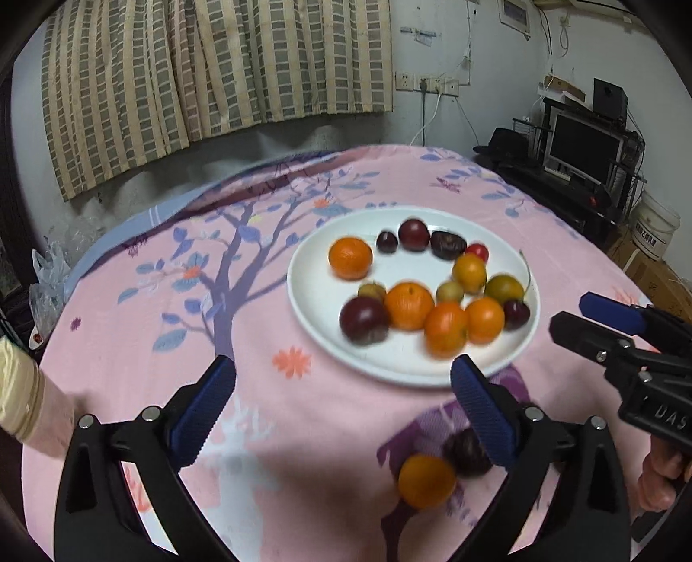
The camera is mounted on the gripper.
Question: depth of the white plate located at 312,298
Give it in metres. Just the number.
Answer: 0.254

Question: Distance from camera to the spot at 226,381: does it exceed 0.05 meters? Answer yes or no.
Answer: Yes.

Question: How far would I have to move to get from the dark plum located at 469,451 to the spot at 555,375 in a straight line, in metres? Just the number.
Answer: 0.129

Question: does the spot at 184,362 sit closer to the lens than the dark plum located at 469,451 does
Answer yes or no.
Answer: No.

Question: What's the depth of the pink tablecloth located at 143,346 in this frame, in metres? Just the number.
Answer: 0.226

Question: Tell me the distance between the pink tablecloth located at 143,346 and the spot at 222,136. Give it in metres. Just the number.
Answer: 0.908

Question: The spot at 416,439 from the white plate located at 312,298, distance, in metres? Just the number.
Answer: 0.158

